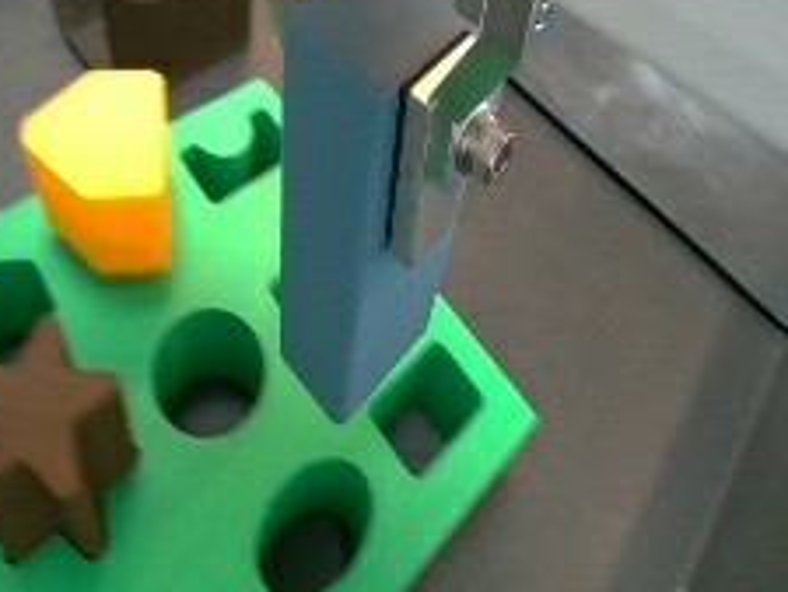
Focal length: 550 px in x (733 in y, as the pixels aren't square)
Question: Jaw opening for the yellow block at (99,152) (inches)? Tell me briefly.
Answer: For the yellow block at (99,152), the width is 2.4 inches.

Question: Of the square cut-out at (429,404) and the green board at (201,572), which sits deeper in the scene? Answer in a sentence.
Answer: From the camera's viewpoint, the farther of the square cut-out at (429,404) and the green board at (201,572) is the square cut-out.

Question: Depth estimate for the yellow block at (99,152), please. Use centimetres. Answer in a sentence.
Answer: The camera sees the yellow block at (99,152) at a depth of 23.9 centimetres.

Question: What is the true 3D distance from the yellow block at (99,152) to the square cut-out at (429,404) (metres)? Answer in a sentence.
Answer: Taking depth into account, the yellow block at (99,152) and the square cut-out at (429,404) are 0.196 metres apart.

